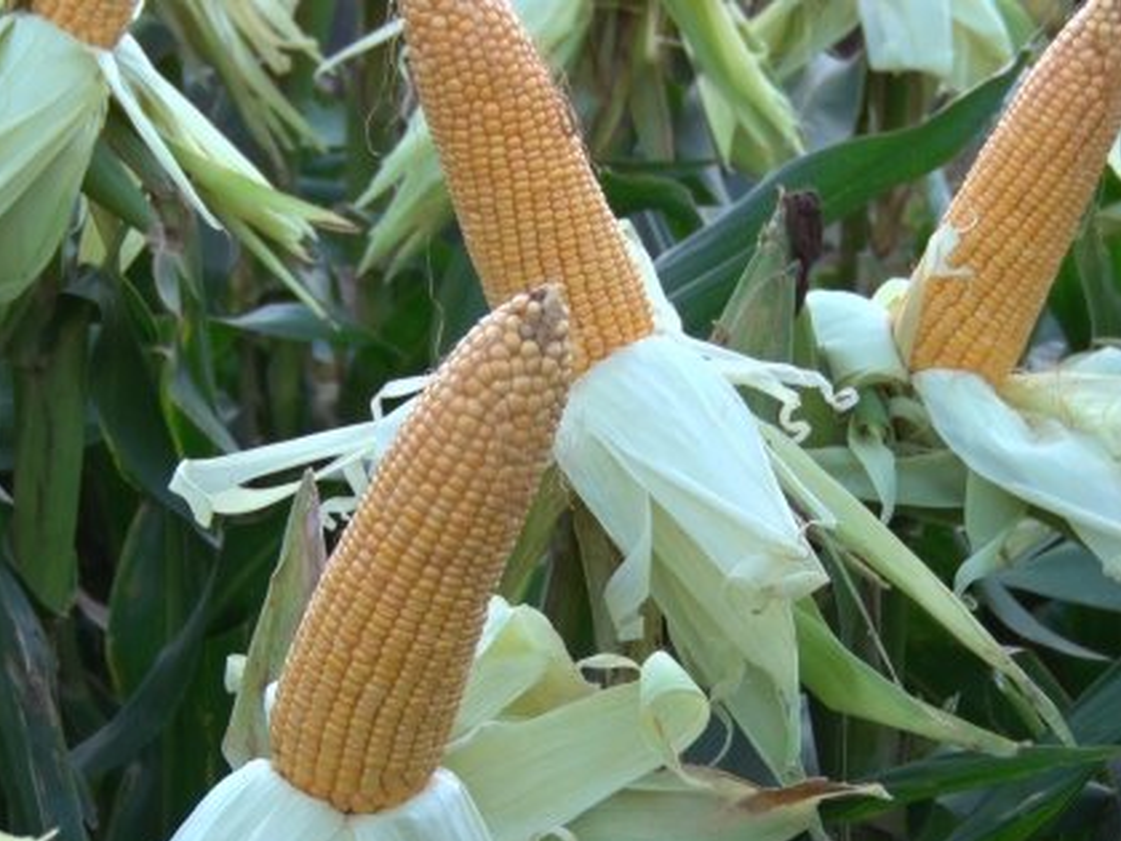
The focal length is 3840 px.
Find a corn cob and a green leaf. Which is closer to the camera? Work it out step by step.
Corn cob: pixel (423, 570), depth ≈ 120.0 cm
Green leaf: pixel (836, 190), depth ≈ 168.2 cm
Depths: 120.0 < 168.2
Closer: corn cob
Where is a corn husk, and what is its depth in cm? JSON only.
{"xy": [44, 153], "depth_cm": 158.4}
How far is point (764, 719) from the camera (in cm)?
134.7
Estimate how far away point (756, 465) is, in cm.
134.2
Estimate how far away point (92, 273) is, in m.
1.709
